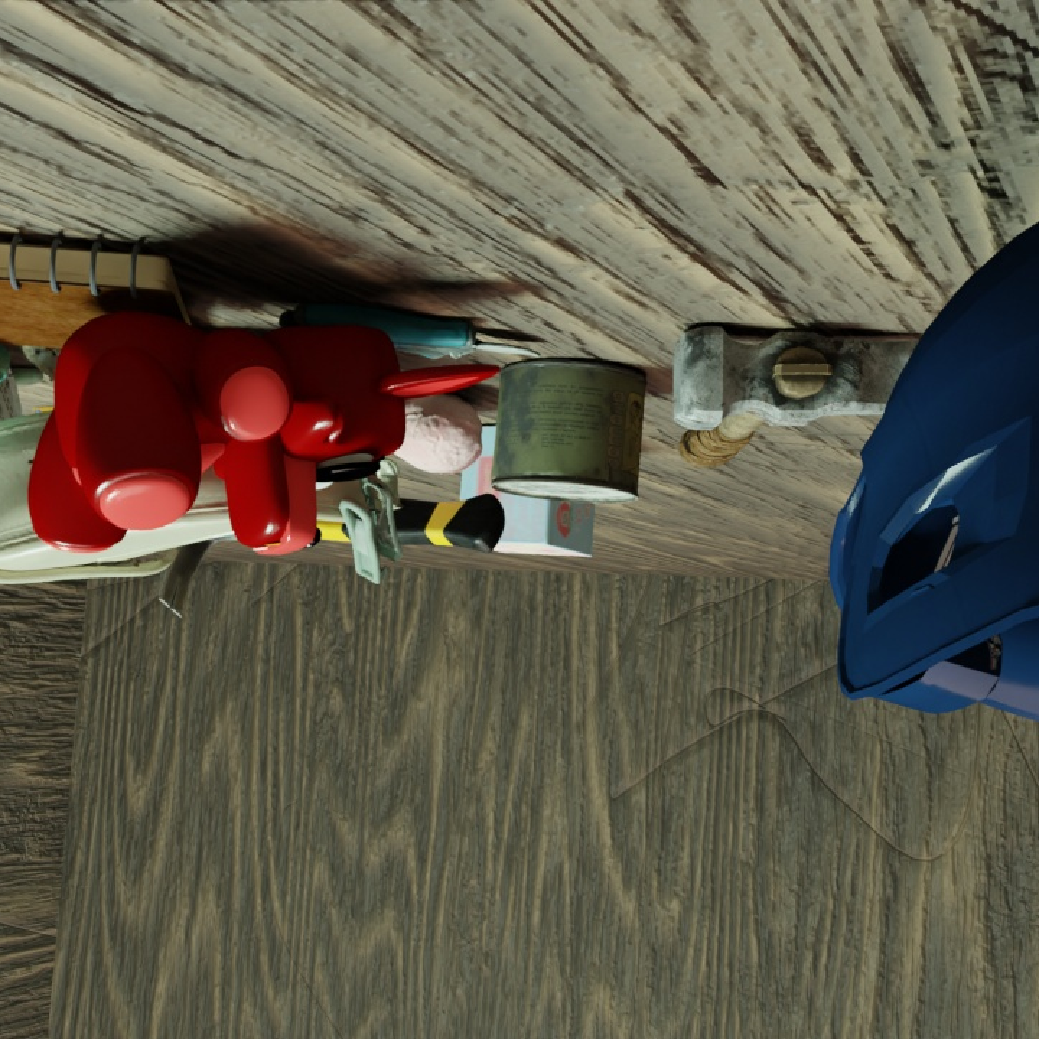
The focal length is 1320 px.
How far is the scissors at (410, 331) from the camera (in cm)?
70.7
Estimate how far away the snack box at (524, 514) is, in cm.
103.6
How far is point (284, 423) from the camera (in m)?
0.58
